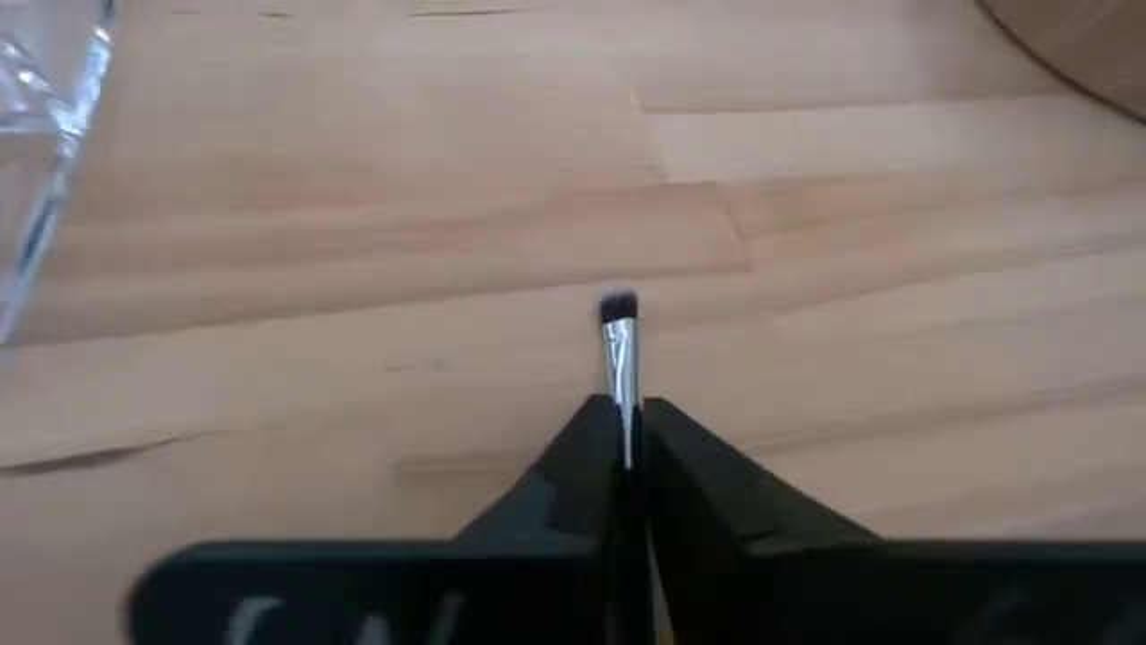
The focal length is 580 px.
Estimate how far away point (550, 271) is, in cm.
11.1
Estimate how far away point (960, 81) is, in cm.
15.7
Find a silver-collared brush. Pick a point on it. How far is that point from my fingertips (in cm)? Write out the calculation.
Where the fingertips would meet: at (631, 428), depth ≈ 11.0 cm
Silver-collared brush: at (618, 301), depth ≈ 11.1 cm
Forward = object depth - fingertip depth = 11.1 - 11.0 = 0.1 cm
Right of the fingertips ≈ -0.2 cm
Down from the fingertips ≈ -2.4 cm
Total distance = √(forward² + right² + down²) = √(0.1² + (-0.2)² + (-2.4)²) = 2.4 cm
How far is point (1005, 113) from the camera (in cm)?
15.5
